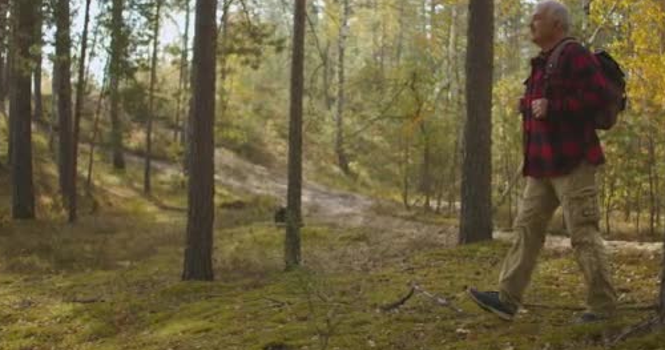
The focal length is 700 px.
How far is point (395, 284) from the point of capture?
793cm

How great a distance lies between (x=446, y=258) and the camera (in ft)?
30.8

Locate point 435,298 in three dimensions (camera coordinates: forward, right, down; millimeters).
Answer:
(6404, 939, 1125)

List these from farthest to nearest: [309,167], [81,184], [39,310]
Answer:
[309,167] → [81,184] → [39,310]

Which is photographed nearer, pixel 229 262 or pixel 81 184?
pixel 229 262

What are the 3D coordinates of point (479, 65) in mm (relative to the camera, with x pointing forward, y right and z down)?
(10207, 2146, -1592)

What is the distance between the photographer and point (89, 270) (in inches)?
482

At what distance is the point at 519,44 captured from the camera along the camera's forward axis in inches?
1877

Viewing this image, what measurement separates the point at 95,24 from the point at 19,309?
12566 mm

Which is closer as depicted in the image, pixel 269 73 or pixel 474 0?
pixel 474 0

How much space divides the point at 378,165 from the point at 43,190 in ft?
34.9

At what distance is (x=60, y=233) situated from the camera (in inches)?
623

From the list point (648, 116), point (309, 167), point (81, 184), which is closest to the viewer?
point (648, 116)

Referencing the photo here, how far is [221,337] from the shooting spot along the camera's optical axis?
6.39 metres

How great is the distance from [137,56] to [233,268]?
1083 centimetres

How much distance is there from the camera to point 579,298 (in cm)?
625

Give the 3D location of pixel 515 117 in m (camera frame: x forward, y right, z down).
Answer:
(18.19, 4.76, -1.49)

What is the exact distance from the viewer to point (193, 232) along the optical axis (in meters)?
10.0

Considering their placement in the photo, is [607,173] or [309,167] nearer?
[607,173]

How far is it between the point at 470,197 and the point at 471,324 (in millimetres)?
4891

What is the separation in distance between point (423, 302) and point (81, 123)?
2942cm

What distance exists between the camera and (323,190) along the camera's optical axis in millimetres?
29204

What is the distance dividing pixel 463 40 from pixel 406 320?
2557 centimetres
